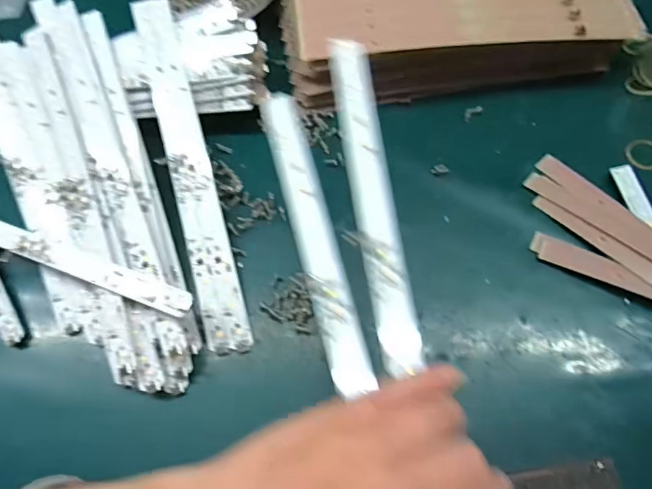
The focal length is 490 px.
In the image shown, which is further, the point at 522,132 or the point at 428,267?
the point at 522,132

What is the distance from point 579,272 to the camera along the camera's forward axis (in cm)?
36.4

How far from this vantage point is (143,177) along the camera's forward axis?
1.239ft

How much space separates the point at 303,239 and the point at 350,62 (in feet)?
0.375

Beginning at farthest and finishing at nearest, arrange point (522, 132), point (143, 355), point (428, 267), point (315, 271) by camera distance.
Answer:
point (522, 132), point (428, 267), point (143, 355), point (315, 271)

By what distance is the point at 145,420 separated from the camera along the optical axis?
13.43 inches

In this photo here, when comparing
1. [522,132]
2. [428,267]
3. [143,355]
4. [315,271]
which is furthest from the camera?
[522,132]

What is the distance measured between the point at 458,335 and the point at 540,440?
0.282 ft

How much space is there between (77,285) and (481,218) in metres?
0.315

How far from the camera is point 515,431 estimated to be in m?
0.324

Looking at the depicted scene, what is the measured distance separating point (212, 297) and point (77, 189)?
0.421ft

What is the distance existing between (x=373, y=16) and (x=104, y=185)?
24.9 cm

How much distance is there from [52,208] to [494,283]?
343 millimetres

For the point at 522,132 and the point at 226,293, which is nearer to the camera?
the point at 226,293

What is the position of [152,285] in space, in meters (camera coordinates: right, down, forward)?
(-0.119, 0.028, 0.339)

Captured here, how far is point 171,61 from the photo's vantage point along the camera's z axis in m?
0.394

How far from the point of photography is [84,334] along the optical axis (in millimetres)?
363

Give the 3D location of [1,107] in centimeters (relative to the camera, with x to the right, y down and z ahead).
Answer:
(-25.9, -11.0, 40.0)

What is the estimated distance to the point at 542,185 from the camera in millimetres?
395

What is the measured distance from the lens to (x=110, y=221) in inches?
14.35

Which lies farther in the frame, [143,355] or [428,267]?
[428,267]

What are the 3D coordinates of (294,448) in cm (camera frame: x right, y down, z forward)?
(-1.3, 8.7, 20.6)

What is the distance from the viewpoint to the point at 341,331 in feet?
0.836
